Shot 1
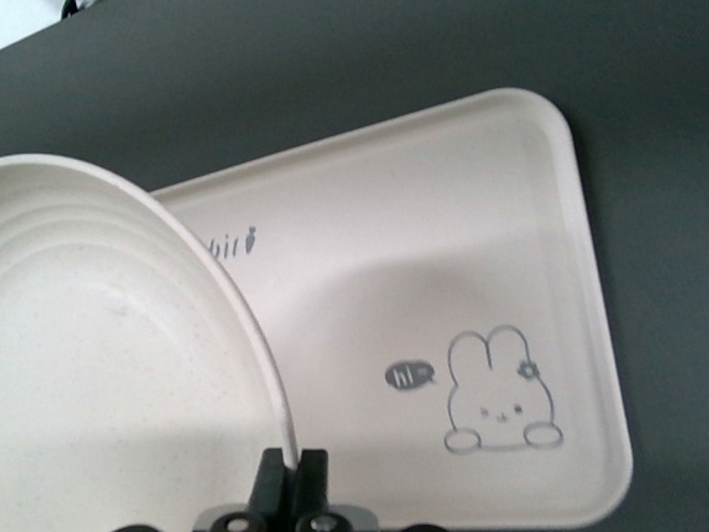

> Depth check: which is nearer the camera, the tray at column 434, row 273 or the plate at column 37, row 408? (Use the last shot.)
The plate.
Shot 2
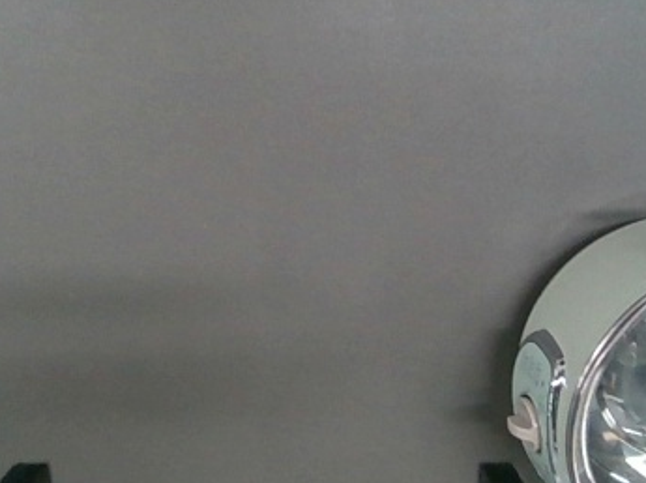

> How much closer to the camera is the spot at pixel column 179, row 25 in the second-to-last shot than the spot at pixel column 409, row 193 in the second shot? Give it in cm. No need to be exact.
18 centimetres.
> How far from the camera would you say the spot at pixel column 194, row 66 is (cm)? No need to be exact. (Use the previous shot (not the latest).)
Approximately 38 centimetres.
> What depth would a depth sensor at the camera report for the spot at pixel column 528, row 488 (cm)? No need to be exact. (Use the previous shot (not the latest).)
Approximately 28 centimetres.
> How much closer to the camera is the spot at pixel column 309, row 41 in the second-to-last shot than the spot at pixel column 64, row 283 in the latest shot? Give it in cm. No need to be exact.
23 centimetres.
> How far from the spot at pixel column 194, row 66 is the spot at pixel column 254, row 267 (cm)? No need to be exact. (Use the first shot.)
Approximately 15 centimetres.
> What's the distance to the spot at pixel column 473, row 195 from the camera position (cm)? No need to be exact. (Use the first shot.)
Approximately 31 centimetres.
